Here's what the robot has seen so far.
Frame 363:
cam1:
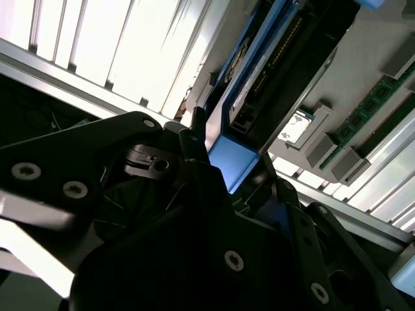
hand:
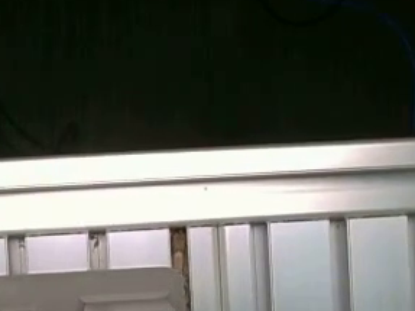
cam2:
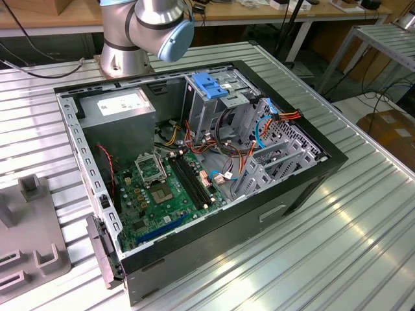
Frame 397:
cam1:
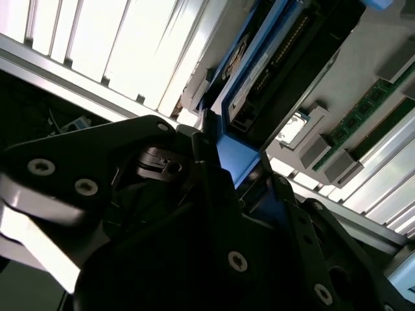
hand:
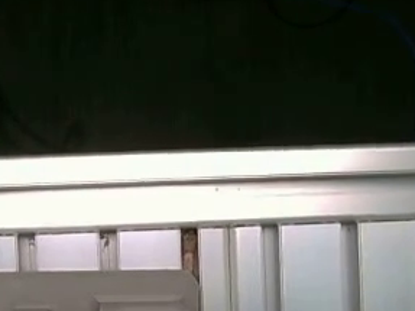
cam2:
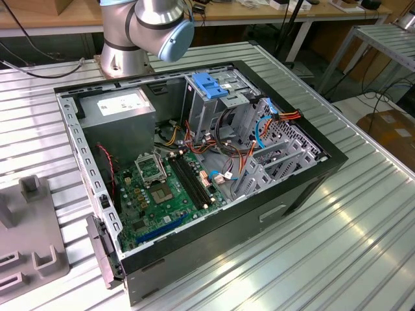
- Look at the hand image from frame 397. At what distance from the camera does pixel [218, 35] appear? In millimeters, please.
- 1173 millimeters.
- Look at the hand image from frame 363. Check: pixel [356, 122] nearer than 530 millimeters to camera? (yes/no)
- No.
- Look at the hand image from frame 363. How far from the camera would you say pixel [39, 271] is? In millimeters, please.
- 266 millimeters.
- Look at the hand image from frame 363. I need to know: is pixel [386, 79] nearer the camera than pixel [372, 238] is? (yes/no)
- No.
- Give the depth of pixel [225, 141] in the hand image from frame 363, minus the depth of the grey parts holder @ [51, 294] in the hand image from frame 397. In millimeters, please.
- 890 millimeters.
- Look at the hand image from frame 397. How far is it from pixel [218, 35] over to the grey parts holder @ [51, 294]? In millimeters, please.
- 965 millimeters.
